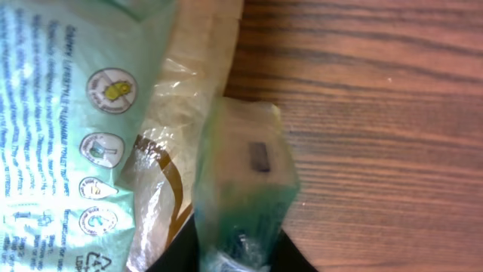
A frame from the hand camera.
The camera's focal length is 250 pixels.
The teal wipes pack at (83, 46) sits 3 inches from the gripper's fingertips.
